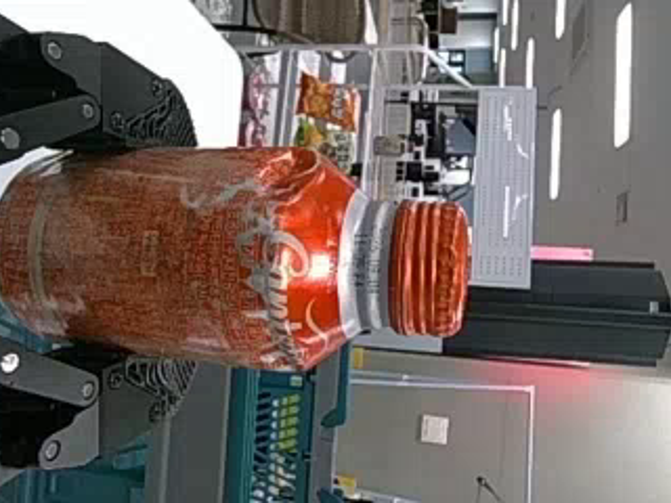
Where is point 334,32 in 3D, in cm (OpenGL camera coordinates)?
(-0.3, 102.5, -211.2)

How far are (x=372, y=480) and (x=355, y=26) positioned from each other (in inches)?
86.29

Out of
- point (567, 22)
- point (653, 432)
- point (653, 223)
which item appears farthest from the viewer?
point (567, 22)

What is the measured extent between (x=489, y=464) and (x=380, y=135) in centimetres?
160.9

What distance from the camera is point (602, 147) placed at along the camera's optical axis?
441.2 cm

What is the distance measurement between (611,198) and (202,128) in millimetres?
4359

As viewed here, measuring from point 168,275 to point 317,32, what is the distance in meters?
2.220

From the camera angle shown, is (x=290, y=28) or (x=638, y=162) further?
(x=638, y=162)

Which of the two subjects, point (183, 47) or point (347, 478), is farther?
point (347, 478)

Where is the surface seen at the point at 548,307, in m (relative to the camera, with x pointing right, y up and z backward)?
(0.669, -0.174, -1.386)

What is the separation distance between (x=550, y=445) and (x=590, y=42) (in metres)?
4.998

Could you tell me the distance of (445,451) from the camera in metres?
2.148

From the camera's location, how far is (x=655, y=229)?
3218mm

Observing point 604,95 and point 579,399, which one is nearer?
point 579,399

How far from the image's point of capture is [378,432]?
223.0cm

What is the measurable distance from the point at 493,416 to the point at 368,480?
0.693 metres

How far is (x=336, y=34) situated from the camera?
2114 millimetres

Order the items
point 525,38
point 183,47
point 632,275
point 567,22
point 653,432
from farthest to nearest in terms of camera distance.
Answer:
point 525,38 > point 567,22 > point 653,432 > point 632,275 > point 183,47

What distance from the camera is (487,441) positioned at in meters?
2.110

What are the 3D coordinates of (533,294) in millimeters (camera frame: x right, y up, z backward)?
(645, -140, -1441)

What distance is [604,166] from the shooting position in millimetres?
4274

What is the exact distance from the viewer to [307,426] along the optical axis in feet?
1.787

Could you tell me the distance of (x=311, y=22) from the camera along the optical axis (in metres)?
2.082
